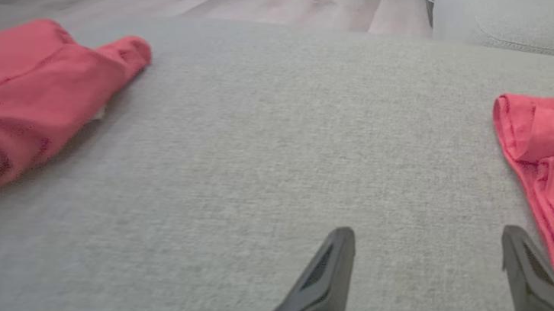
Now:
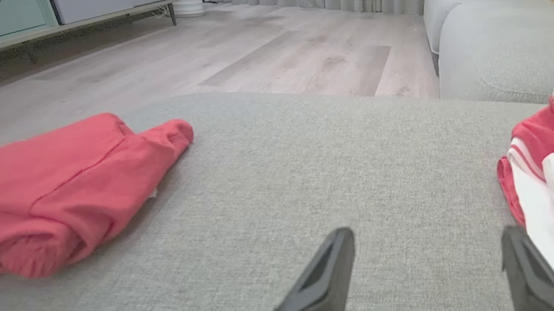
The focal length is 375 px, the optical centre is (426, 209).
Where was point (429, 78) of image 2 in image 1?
[423, 27]
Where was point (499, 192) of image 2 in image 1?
[492, 137]
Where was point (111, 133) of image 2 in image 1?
[49, 41]
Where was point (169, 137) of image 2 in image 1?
[122, 54]
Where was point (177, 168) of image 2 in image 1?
[129, 89]
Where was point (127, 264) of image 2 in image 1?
[62, 190]
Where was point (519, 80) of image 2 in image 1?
[518, 30]
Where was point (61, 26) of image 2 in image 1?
out of view
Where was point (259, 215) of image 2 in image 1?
[220, 144]
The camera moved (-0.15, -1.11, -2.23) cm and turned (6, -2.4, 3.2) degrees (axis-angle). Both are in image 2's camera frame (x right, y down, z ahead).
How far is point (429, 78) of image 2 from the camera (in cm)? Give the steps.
Same point in image 1: (423, 27)
Lens distortion: small
With the camera's turn undone = (423, 27) rotated by (-6, 2.4, -3.2) degrees = (430, 73)
Shift in y = 73 − 78 = -5 px, too small to triangulate
Depth ≈ 175.3 cm
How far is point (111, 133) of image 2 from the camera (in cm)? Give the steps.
Same point in image 1: (49, 41)
Lens distortion: too large to triangulate
Depth ≈ 22.6 cm
